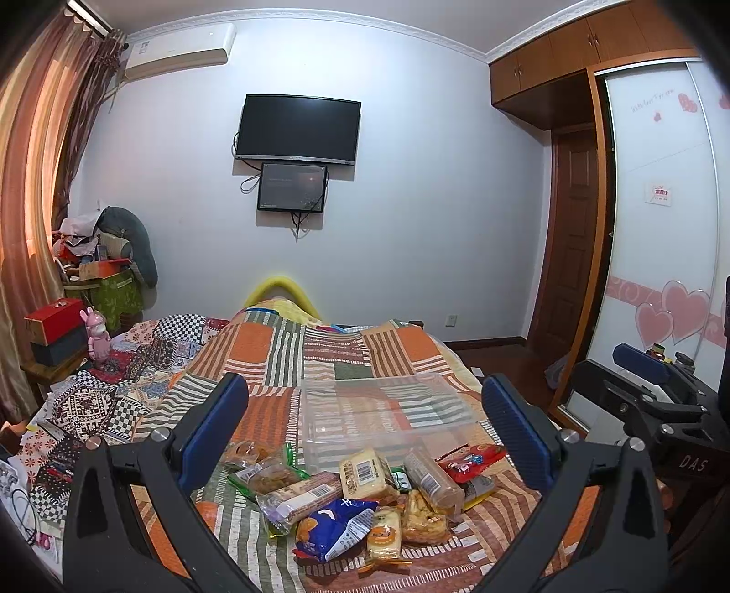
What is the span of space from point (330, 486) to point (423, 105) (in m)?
2.084

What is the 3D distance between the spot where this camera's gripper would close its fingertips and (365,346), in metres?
0.775

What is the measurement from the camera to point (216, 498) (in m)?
0.256

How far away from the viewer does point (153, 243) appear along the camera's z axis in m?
1.410

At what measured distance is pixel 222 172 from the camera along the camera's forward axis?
1435 millimetres

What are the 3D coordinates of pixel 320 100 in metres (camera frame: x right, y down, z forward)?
(-0.277, -1.191, 1.397)

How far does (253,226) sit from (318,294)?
0.595 metres

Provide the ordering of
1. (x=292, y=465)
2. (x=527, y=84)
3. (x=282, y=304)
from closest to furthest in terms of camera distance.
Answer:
(x=292, y=465), (x=282, y=304), (x=527, y=84)

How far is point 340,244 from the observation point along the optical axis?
1.741 metres

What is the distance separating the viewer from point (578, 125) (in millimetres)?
1471

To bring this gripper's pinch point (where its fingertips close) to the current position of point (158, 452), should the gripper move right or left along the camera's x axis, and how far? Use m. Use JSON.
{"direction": "left", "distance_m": 0.058}

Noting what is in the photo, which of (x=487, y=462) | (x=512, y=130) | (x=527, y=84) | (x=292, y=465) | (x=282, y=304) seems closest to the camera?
(x=487, y=462)

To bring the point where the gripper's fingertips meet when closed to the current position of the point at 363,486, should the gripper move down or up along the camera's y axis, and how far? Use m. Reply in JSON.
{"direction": "down", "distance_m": 0.187}

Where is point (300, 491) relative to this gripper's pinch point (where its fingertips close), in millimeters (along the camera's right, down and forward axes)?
(-74, 190, 128)

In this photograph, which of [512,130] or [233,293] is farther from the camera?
[512,130]

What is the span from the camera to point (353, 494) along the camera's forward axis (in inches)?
10.41

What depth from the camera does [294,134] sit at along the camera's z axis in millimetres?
1423

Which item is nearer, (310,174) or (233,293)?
(310,174)

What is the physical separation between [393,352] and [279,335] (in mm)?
368

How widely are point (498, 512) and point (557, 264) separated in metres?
2.273

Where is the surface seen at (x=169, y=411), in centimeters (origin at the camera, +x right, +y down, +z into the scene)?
(-40.7, 24.1, 44.0)

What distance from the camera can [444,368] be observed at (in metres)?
0.775

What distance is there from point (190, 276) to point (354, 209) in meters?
1.142

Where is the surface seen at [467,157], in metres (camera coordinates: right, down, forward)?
(0.740, -1.006, 1.775)

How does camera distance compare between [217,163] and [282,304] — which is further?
[217,163]

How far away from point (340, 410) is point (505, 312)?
7.088 ft

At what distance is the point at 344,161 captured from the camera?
5.064ft
